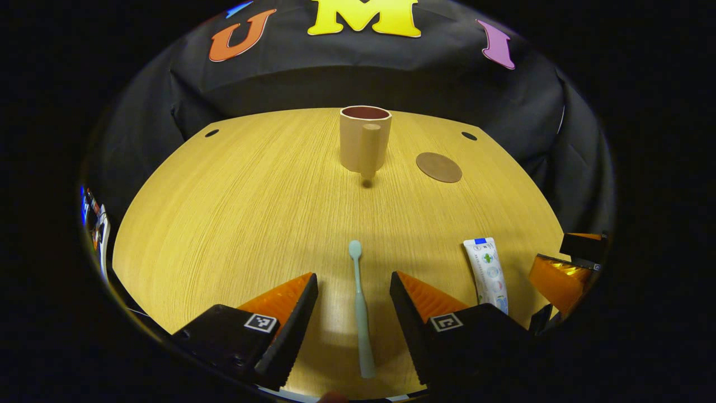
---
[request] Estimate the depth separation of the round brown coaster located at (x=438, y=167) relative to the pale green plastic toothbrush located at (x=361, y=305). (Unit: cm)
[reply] 14.3
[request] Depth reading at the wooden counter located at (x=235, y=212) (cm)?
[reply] 20.0
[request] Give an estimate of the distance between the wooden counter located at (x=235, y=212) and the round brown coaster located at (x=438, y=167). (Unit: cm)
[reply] 32.7
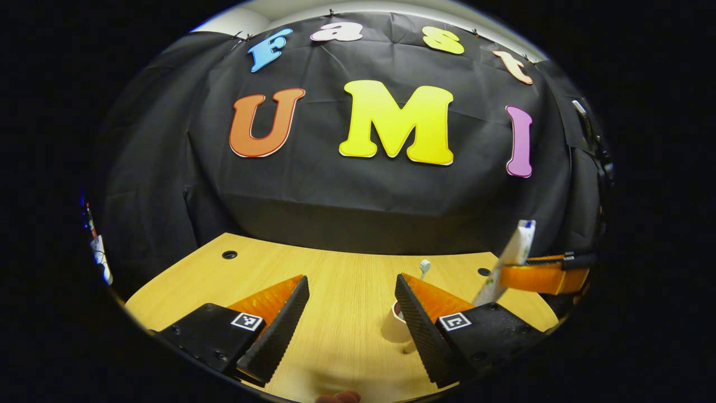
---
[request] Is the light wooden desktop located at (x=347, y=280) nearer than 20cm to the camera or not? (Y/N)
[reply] N
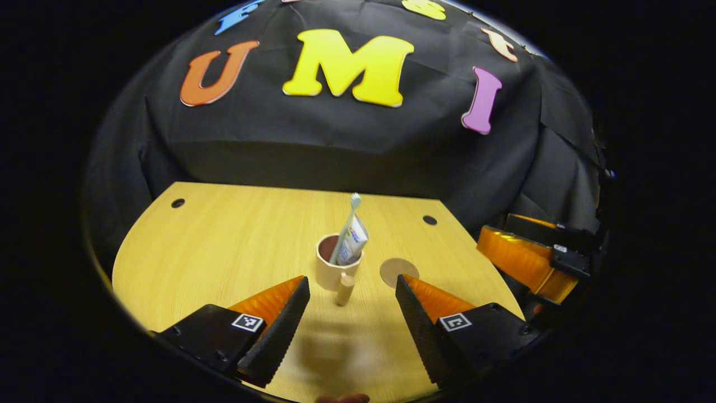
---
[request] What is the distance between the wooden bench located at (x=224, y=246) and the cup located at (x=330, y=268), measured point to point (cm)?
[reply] 27.3
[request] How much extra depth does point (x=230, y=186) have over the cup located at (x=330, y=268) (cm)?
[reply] 24.4
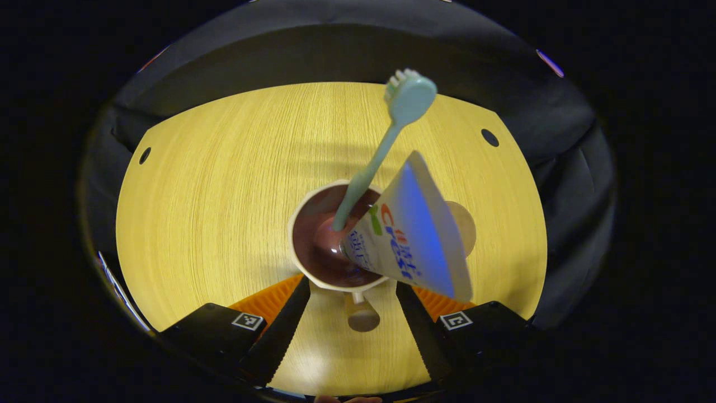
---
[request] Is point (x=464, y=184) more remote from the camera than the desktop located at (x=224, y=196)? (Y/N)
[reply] Y
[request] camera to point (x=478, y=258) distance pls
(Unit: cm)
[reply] 23.6
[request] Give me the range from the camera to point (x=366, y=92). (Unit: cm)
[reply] 30.7
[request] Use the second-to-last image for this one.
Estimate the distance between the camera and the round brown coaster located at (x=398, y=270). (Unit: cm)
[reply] 37.9
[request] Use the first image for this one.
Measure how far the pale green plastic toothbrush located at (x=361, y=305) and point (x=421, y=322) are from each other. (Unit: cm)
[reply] 8.0
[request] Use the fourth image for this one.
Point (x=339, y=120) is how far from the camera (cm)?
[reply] 28.2
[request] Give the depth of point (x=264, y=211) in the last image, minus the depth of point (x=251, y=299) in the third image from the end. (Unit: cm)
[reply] 14.7
